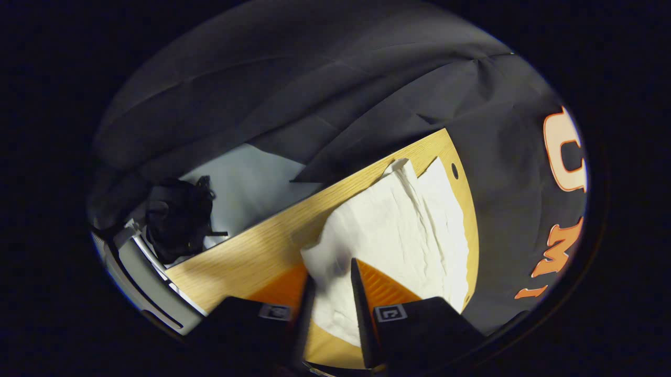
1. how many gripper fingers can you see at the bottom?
two fingers
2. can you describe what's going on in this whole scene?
a two-fingered gripper is reaching over a light wooden surface with a piece of pale, wrinkled fabric on it. dark cloth covers the area behind, with some big letters on the right and a bundled black item on the left.
3. What is the direct line distance between the spot at pixel (322, 222) and the spot at pixel (454, 206)? [inches]
14.3 inches
4. how far is the spot at pixel (406, 271) from the spot at (328, 262) in real life
[inches]
5.8 inches
5. Do you think the spot at (328, 262) or the spot at pixel (436, 99) is closer to the camera?
the spot at (328, 262)
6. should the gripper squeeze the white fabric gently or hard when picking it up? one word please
gently
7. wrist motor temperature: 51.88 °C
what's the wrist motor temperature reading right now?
the wrist motor is at 51.88 °c.
